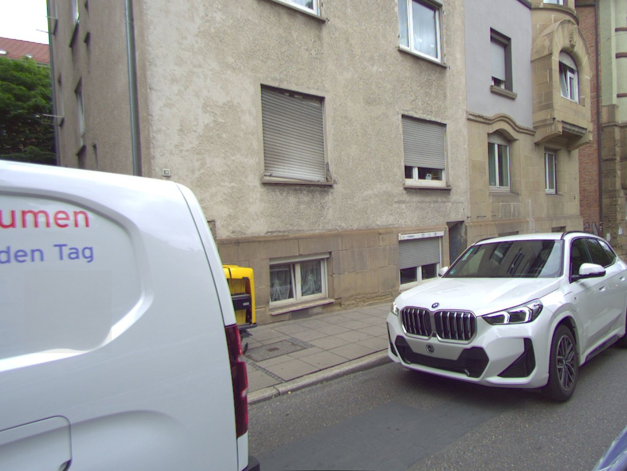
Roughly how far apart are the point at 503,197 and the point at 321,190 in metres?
7.39

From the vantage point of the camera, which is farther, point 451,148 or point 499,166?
point 499,166

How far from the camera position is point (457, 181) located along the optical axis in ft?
34.8

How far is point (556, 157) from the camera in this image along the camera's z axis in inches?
601

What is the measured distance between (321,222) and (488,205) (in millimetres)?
6482

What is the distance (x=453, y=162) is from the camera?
34.4 feet

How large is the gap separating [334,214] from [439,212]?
358 centimetres

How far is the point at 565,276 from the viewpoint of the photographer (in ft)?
13.3

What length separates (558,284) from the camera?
386cm

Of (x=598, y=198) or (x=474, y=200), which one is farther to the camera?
(x=598, y=198)

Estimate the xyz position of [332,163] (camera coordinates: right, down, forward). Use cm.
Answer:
(41, -142, 790)

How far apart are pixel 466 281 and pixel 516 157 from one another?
10.5 metres

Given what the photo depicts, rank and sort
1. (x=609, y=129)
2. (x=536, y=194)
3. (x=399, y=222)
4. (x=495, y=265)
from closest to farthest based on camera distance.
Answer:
(x=495, y=265)
(x=399, y=222)
(x=536, y=194)
(x=609, y=129)

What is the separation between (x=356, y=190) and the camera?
8.27 m

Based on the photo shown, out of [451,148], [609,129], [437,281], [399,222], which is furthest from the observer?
[609,129]

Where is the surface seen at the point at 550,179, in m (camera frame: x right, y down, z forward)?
(9.37, -2.13, 14.92)

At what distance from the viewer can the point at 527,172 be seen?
1316 centimetres

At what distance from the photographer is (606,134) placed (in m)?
19.4

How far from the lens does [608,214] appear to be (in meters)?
19.6

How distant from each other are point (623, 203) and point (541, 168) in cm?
944

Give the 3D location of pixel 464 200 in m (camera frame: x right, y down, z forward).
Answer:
(4.28, -0.95, 10.77)

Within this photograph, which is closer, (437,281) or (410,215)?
(437,281)

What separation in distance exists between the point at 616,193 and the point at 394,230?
17240mm
